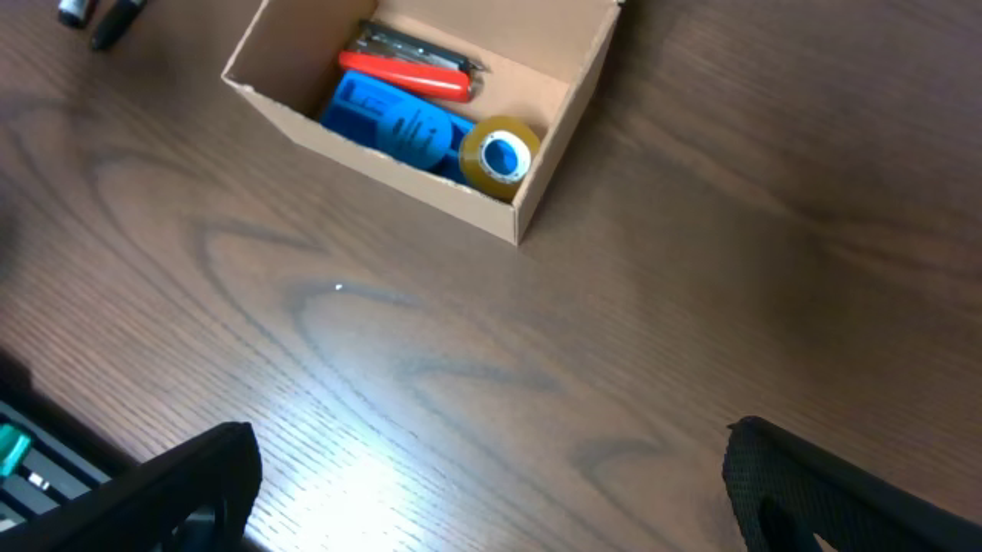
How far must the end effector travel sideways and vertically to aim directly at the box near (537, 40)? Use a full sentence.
Pointing the fingers straight at the box calls for a shift of 1.3 inches to the right and 3.0 inches up.
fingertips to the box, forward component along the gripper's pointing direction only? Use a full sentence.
Projected onto the approach axis, the distance from the fingertips to the box comes to 11.9 inches.
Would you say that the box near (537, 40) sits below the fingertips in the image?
No.
